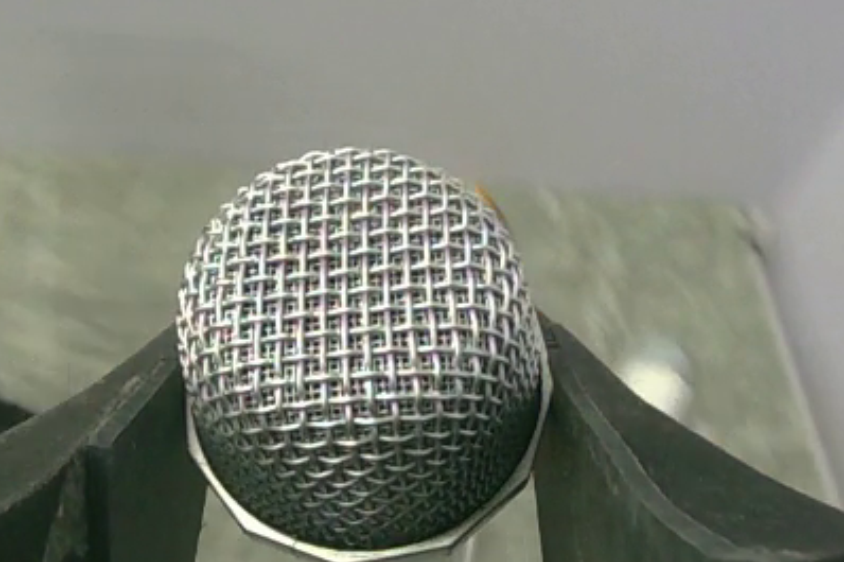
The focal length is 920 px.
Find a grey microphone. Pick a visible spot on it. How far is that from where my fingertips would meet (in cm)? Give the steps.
Where the fingertips would meet: at (371, 338), depth ~ 14.9 cm
Grey microphone: at (361, 344), depth ~ 9.8 cm
Forward = object depth - fingertip depth = 9.8 - 14.9 = -5.1 cm
Right of the fingertips ~ 0.1 cm
Down from the fingertips ~ -0.6 cm
Total distance = sqrt(forward**2 + right**2 + down**2) = sqrt((-5.1)**2 + 0.1**2 + (-0.6)**2) = 5.1 cm
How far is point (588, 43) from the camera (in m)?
0.66
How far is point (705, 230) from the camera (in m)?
0.78
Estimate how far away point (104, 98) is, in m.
0.68
